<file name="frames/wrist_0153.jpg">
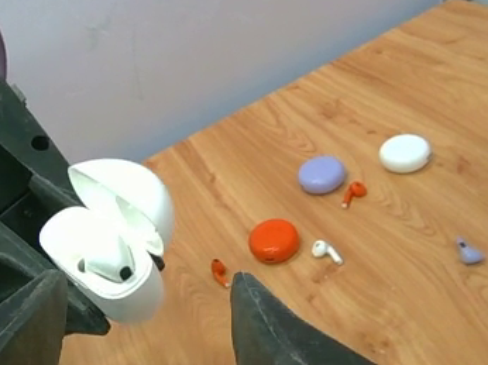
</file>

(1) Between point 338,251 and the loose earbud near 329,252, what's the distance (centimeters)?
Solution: 1.1 centimeters.
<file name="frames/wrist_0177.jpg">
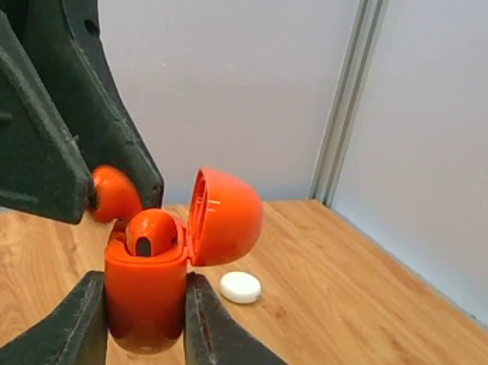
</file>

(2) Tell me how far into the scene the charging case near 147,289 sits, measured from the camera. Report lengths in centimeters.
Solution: 12.4 centimeters.
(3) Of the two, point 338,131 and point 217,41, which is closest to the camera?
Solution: Point 217,41.
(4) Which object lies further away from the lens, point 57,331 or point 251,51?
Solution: Point 251,51.
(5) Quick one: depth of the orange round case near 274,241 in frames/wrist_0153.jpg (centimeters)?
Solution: 53.6 centimeters.
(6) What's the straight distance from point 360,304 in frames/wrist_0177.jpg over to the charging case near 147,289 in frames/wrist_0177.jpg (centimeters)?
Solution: 60.1 centimeters.
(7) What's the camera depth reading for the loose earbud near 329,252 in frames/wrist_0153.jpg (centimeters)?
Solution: 52.7 centimeters.
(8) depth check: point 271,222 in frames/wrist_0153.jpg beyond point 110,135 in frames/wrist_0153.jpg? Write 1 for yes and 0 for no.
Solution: 0
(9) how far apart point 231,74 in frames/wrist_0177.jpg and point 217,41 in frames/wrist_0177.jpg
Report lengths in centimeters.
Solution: 5.6 centimeters.
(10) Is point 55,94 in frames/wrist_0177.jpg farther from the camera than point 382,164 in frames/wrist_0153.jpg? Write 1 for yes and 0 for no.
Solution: 0
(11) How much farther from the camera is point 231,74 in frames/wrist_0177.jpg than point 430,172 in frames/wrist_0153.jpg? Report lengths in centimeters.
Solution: 26.6 centimeters.
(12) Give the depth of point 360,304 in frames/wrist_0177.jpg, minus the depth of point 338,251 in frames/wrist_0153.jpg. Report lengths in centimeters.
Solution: 15.7 centimeters.
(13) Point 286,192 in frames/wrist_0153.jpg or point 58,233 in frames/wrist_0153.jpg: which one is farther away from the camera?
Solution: Point 286,192 in frames/wrist_0153.jpg.
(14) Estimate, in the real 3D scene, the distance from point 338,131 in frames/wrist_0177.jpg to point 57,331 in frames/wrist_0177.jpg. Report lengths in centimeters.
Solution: 89.5 centimeters.
